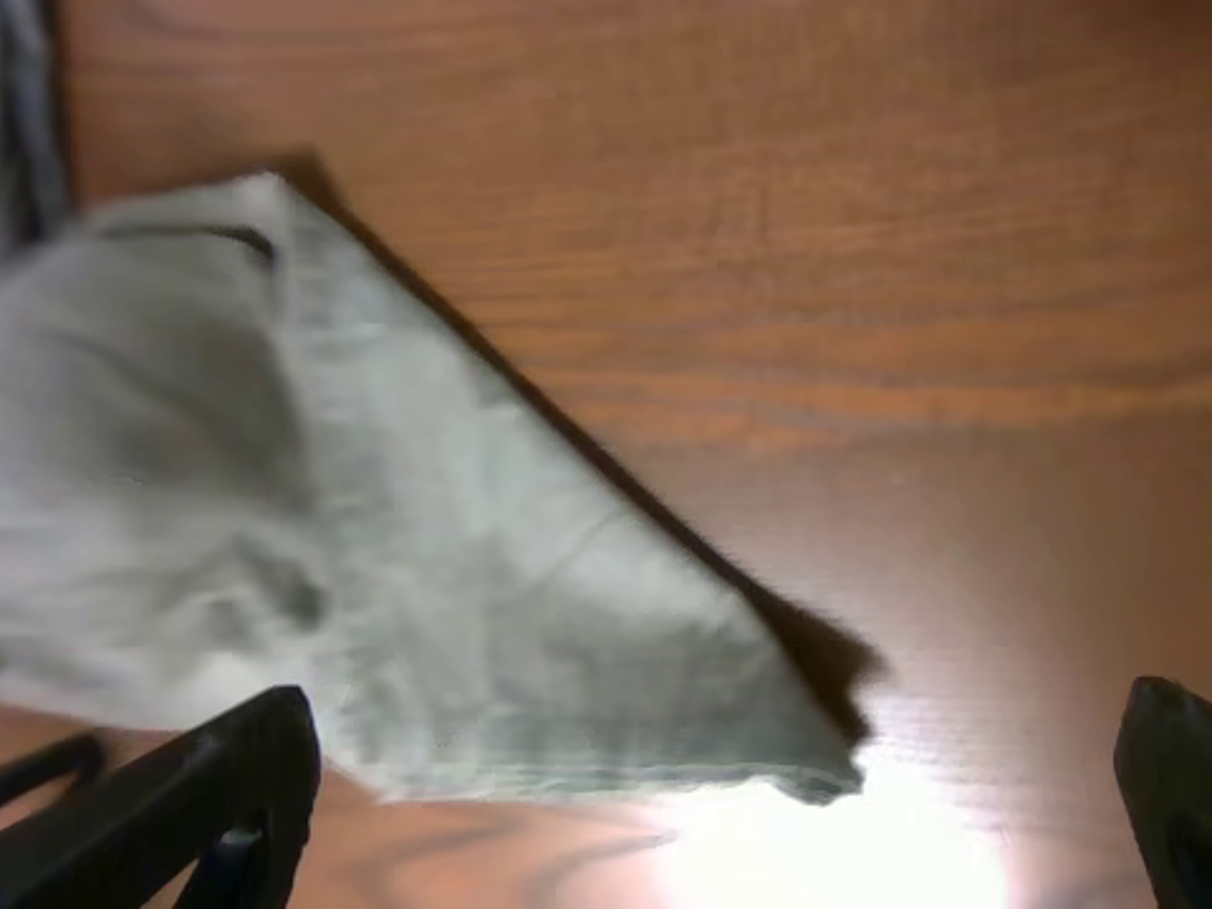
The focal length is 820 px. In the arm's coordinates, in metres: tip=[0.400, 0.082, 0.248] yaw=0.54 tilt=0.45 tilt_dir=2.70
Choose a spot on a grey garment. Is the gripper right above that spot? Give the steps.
Grey garment: pixel (248, 496)
Where the gripper would land: (874, 502)
Error right in the picture ≈ -0.305 m
Error up in the picture ≈ -0.006 m
Picture right, in the arm's axes = (cos(yaw), sin(yaw)) = (cos(0.54), sin(0.54)) = (0.858, 0.514)
Picture up, in the arm's axes = (-sin(yaw), cos(yaw)) = (-0.514, 0.858)
Move = error right × picture right + error up × picture up = -0.305 × (0.858, 0.514) + (-0.006) × (-0.514, 0.858) = (-0.259, -0.162) m
Target = tip + move = (0.400, 0.082) + (-0.259, -0.162) = (0.141, -0.080) m
Length of the move = √((-0.259)² + (-0.162)²) = 0.305 m
Lined up (within 0.02 m)? 0.305 ≥ 0.02, so no
